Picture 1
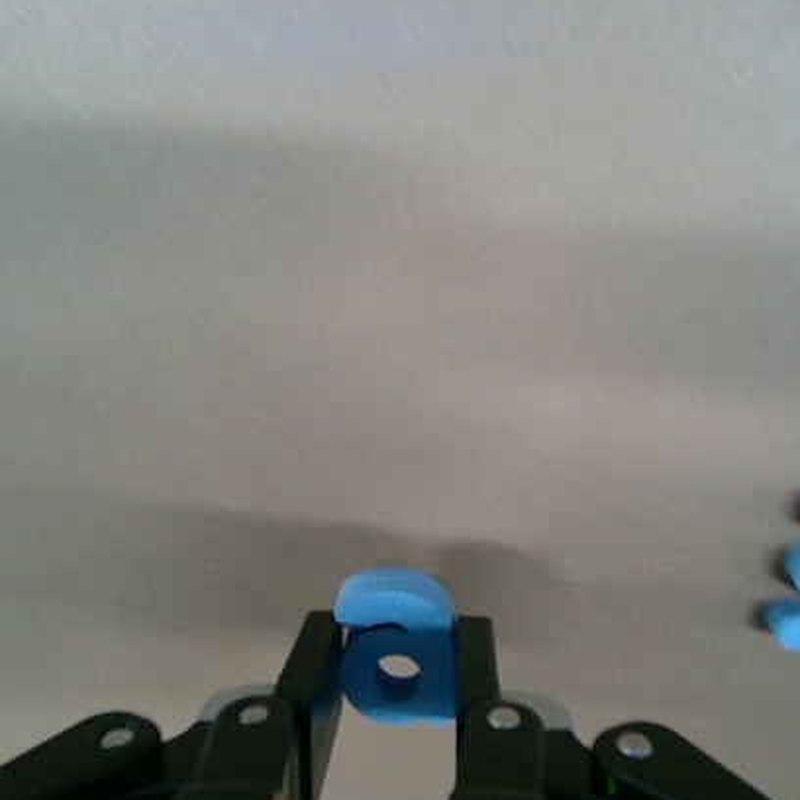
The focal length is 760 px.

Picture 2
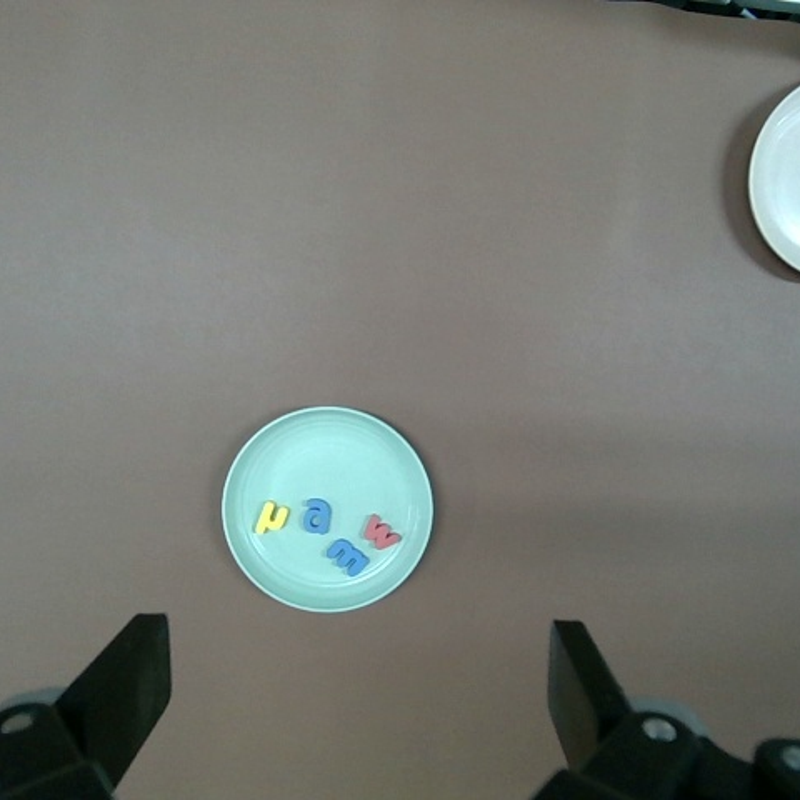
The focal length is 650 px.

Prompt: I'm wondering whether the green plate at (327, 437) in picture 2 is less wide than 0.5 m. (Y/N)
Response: Y

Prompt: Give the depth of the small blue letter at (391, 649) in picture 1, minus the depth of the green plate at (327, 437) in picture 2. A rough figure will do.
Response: -0.48 m

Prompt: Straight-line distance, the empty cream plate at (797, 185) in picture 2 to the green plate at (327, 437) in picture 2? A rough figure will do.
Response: 0.53 m

